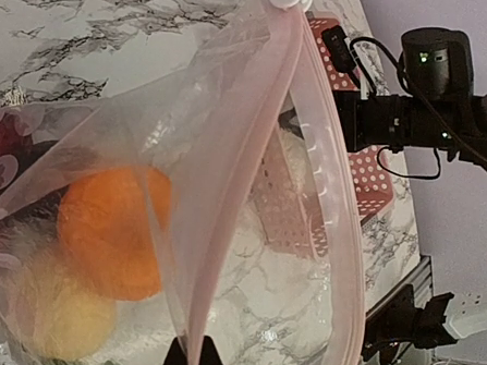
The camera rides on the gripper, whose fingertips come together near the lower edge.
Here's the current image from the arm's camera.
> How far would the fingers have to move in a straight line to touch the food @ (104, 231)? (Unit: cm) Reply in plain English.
Estimated at 12 cm.
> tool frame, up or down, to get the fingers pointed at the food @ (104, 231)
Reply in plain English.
It's down.
